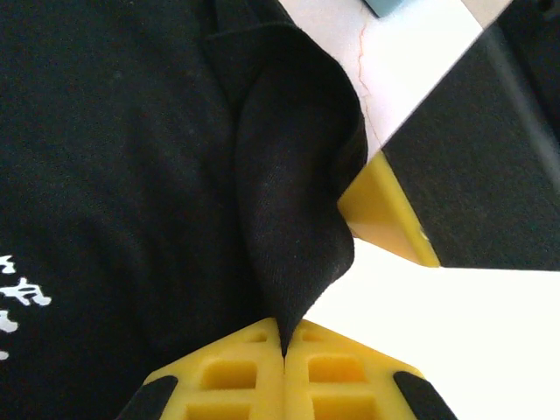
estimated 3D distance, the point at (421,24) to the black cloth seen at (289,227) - 29 cm
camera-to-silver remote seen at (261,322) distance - not visible
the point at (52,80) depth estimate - 12 cm
